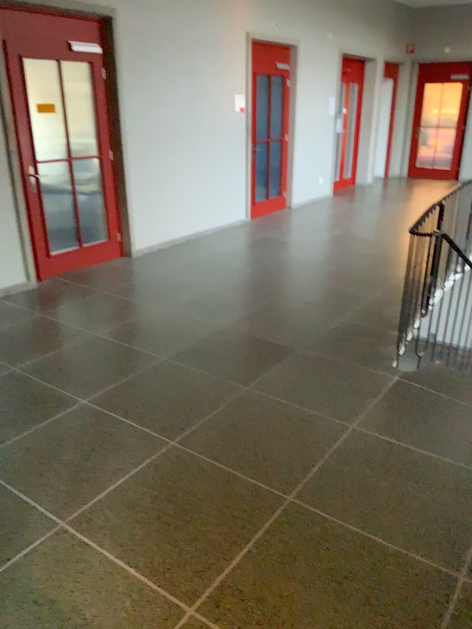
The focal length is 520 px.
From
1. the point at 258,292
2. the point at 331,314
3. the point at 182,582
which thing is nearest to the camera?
the point at 182,582

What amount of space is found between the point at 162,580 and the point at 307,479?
808mm

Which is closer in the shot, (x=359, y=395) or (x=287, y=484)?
(x=287, y=484)

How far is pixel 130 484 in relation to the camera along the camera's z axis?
2.38m

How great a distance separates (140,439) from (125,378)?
0.67 metres

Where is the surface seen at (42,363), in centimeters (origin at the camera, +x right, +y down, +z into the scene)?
(-128, 37, 346)

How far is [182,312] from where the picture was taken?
433 centimetres

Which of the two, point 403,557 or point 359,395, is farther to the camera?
point 359,395

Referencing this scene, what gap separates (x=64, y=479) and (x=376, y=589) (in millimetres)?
1414

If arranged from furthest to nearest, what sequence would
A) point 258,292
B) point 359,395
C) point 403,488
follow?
1. point 258,292
2. point 359,395
3. point 403,488

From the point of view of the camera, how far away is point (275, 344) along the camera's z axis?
148 inches

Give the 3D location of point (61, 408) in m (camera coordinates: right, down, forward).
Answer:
(-0.99, 0.57, 2.98)

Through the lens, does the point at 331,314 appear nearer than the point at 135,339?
No

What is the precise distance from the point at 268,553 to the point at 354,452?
78 centimetres

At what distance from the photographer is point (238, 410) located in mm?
2977

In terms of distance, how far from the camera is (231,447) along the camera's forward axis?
2.65m

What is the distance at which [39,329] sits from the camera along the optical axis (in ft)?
13.1

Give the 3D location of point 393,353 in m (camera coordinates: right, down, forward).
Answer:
(1.09, 0.32, 3.60)

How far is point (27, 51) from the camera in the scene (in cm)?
448

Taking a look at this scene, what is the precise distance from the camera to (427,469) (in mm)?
2486

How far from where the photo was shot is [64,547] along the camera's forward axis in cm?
203

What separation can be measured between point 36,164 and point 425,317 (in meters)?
3.62

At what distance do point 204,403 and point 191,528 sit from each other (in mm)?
979
